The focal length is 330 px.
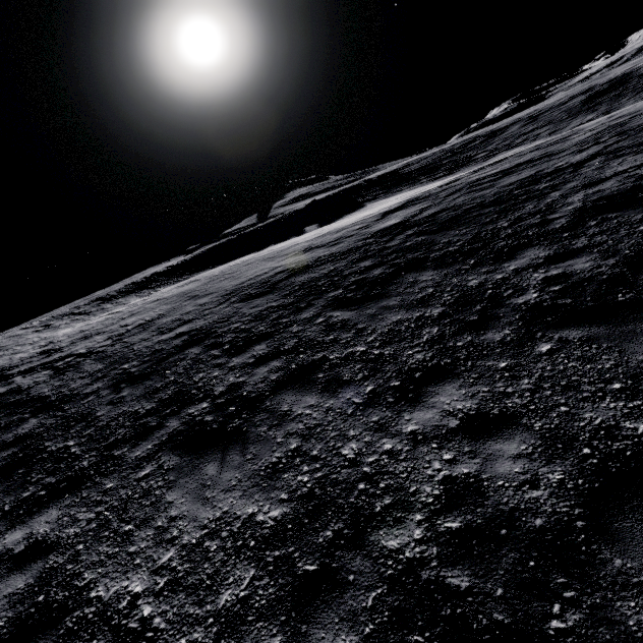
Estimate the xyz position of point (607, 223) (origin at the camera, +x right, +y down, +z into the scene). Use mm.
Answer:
(5541, -1901, 6296)

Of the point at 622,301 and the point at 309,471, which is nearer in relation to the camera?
the point at 309,471

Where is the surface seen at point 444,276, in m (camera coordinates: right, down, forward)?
(2.60, -0.96, 6.91)

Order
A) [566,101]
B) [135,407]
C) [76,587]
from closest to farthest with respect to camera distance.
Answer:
[76,587] → [135,407] → [566,101]

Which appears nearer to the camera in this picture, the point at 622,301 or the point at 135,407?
the point at 622,301

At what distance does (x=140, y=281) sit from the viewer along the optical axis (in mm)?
25081

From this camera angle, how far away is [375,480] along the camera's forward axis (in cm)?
345

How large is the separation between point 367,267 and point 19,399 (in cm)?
1056

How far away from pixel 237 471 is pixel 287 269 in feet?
27.9

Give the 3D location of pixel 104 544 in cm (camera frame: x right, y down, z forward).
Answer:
(-262, 269, 393)

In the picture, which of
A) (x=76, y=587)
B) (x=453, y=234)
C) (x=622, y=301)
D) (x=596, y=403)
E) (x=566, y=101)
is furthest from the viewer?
(x=566, y=101)

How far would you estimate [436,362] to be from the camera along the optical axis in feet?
15.4

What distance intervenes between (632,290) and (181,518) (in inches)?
260

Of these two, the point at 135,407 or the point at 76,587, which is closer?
the point at 76,587

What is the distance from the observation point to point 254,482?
13.0ft

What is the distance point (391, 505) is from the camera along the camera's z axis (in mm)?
3170

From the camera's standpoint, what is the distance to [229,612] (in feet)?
9.36

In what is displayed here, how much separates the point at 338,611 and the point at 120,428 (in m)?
5.27

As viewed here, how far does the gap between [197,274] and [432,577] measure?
23.6m

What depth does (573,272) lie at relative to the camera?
5.34 meters

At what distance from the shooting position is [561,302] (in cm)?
482

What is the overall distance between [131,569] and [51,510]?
2292 millimetres

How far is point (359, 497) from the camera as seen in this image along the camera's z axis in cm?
335
